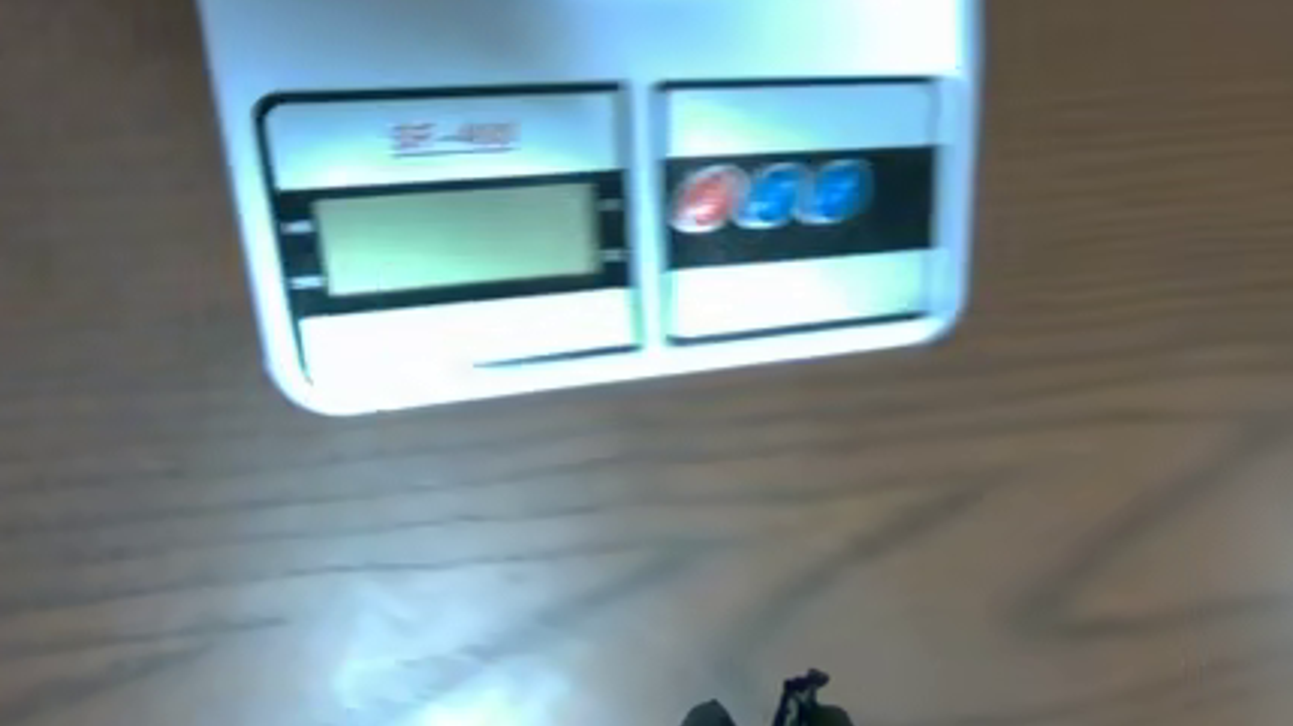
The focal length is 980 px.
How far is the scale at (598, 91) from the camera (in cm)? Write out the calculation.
Physical span ≈ 15.2 cm
Opposite edges: (227, 146), (975, 146)
Apparent span = 975 - 227 = 748 px
Depth = focal length * physical span / apparent span = 980 * 15.2 / 748 = 19.9 cm
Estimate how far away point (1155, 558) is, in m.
0.297
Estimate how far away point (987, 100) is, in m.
0.244
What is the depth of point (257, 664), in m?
0.212
